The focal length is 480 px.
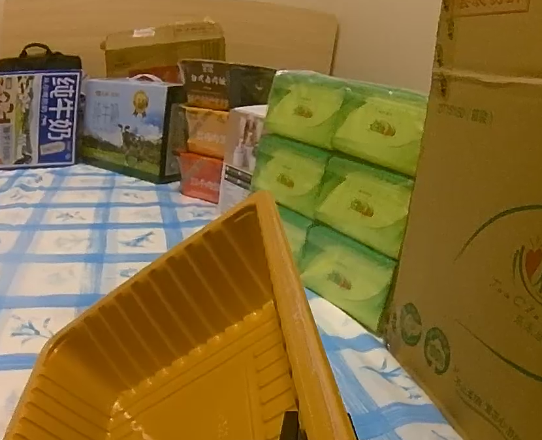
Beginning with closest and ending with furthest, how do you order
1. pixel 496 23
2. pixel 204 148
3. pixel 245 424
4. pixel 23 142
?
1. pixel 245 424
2. pixel 496 23
3. pixel 204 148
4. pixel 23 142

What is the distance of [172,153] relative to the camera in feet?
3.262

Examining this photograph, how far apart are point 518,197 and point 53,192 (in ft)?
2.672

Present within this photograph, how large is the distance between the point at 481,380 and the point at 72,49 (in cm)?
181.5

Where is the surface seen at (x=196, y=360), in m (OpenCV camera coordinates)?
(-0.053, 0.096, 0.328)

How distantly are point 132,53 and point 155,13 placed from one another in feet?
0.829

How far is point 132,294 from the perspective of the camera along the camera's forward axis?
13.32 inches

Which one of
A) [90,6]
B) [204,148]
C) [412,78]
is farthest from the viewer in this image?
[90,6]

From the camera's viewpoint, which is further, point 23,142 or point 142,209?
point 23,142

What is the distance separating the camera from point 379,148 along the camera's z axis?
1.630ft

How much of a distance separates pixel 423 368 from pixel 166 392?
22.7cm

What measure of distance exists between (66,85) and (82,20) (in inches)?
32.59

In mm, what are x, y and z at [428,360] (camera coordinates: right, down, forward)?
(137, 120, 396)

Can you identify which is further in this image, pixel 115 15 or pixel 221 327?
pixel 115 15

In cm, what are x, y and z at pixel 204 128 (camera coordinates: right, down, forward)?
(-12.2, -16.7, 87.6)

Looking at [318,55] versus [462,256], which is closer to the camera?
[462,256]

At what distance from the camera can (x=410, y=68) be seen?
4.907ft

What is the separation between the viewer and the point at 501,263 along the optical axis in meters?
0.310

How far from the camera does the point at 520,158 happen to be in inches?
11.52

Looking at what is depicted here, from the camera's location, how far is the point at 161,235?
2.294ft

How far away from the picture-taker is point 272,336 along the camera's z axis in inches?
10.73

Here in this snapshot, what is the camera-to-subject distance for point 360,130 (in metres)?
0.518

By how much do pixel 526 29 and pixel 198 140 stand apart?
677 millimetres
